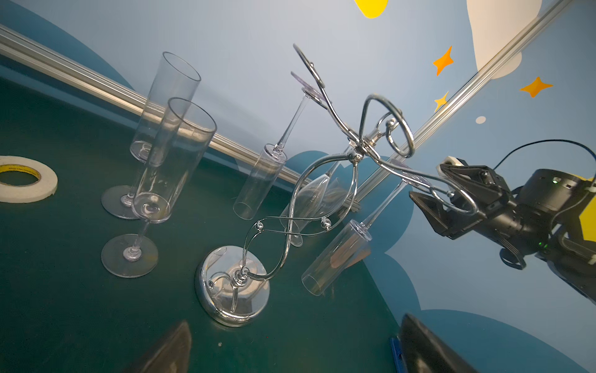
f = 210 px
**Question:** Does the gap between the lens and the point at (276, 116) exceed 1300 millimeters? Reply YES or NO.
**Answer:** NO

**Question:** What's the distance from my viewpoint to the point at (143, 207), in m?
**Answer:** 0.240 meters

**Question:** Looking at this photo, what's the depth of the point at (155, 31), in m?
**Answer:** 0.386 meters

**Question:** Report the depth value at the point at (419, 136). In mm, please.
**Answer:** 813 millimeters

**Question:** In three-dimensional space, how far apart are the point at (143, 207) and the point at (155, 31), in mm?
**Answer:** 348 millimeters

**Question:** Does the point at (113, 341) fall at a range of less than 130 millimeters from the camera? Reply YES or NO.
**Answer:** NO

